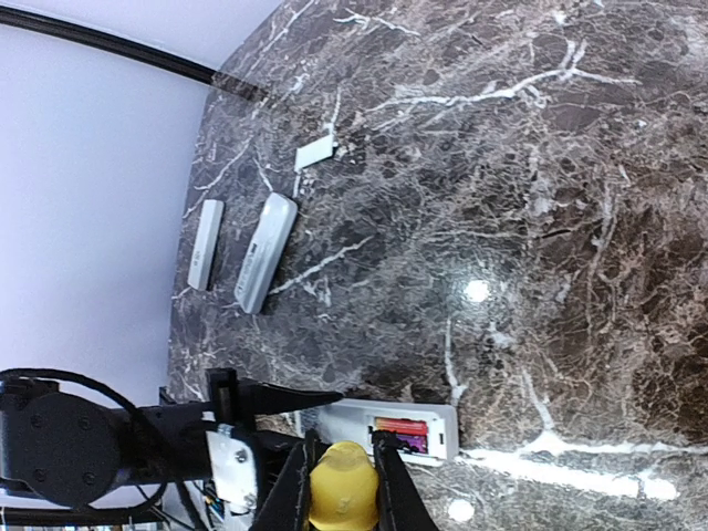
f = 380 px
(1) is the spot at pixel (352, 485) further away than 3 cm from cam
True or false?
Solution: true
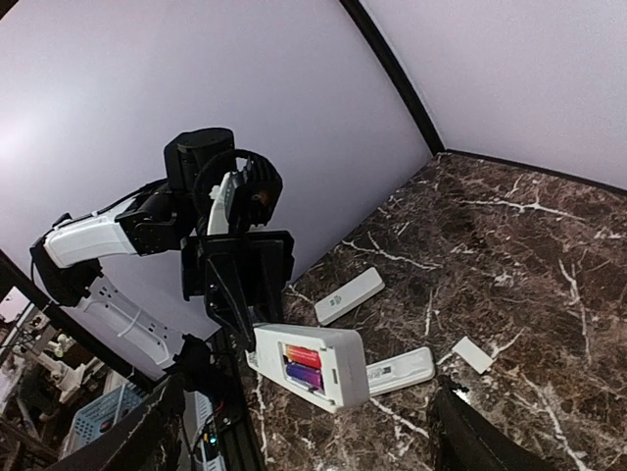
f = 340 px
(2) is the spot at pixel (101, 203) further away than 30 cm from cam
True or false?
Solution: true
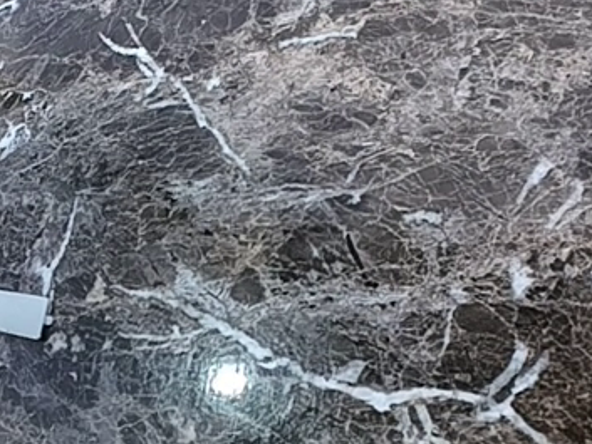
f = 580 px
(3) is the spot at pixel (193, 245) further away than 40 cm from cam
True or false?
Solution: false
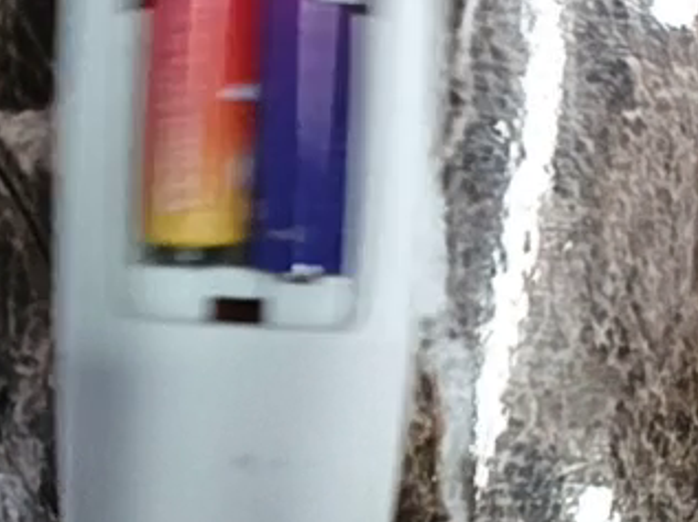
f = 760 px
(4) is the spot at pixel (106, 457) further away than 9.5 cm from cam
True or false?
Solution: false
